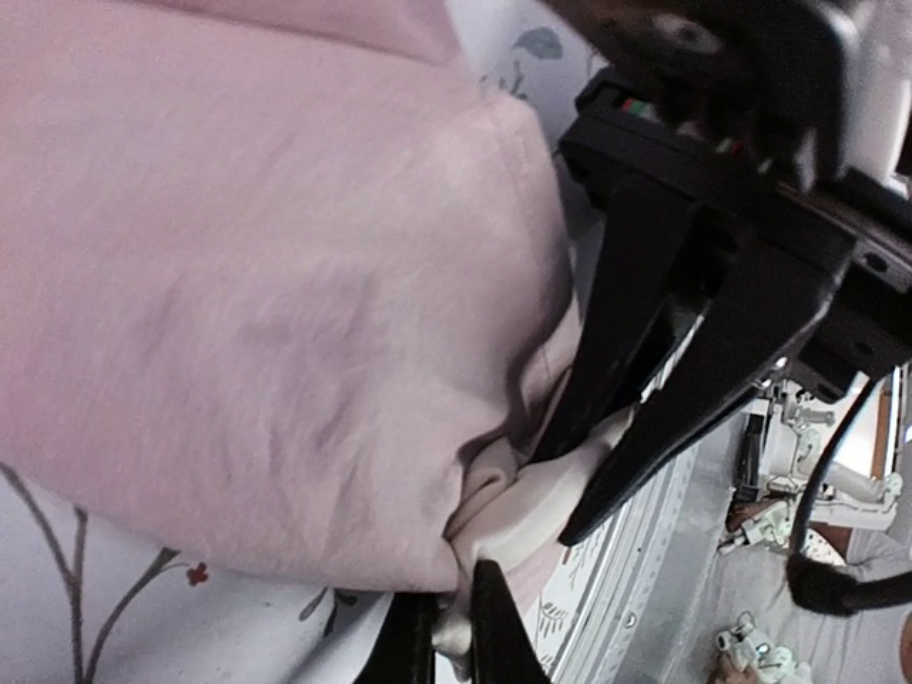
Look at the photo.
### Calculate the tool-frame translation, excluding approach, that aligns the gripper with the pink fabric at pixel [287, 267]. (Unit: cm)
2.5 to the left and 6.7 up

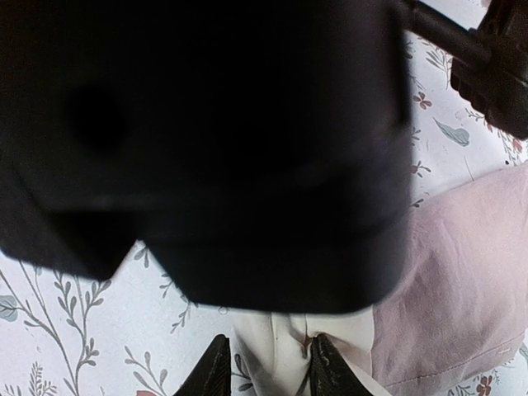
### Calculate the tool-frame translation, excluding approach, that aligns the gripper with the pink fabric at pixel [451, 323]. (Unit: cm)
8.4 to the right and 0.8 down

